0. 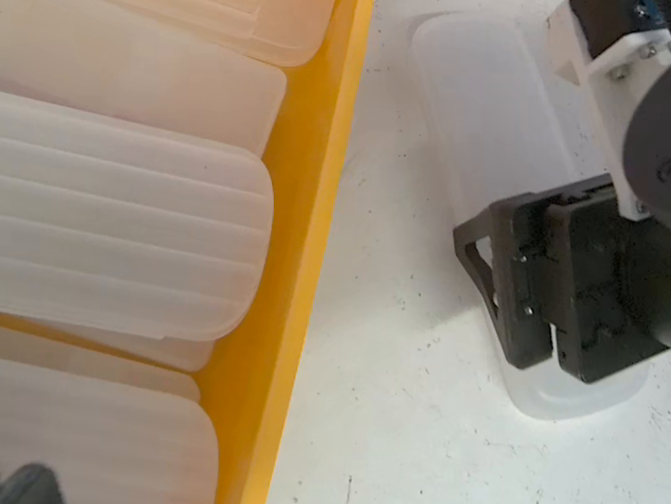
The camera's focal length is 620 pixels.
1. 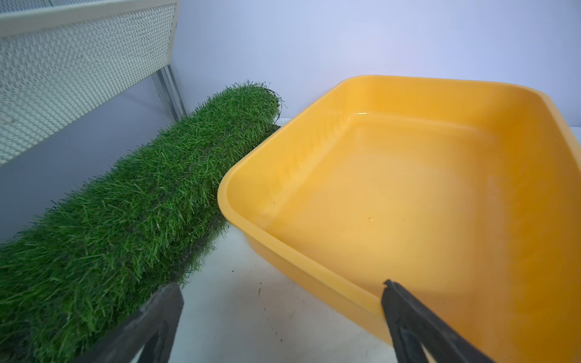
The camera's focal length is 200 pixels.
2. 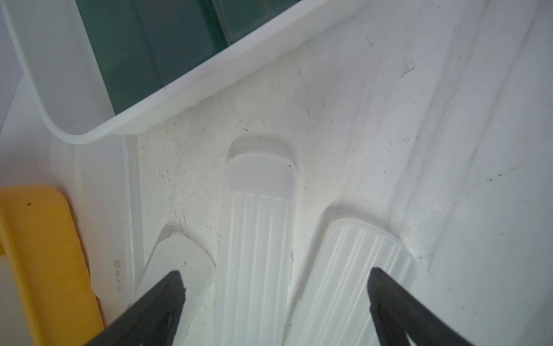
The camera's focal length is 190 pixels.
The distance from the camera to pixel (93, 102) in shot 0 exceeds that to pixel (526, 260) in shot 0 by 46 millimetres.
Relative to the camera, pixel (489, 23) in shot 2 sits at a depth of 148 millimetres.
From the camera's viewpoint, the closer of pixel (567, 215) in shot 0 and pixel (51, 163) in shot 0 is pixel (567, 215) in shot 0.
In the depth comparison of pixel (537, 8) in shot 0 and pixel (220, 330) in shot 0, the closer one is pixel (220, 330) in shot 0.
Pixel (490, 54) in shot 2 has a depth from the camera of 149 millimetres.
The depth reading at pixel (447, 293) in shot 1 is 172 millimetres.
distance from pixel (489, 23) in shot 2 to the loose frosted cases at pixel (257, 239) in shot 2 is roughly 261 millimetres
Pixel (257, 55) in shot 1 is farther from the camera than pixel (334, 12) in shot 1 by 50 millimetres.
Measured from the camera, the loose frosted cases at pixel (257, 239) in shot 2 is 211 millimetres away.
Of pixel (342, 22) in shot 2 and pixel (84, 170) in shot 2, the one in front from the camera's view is pixel (342, 22) in shot 2.
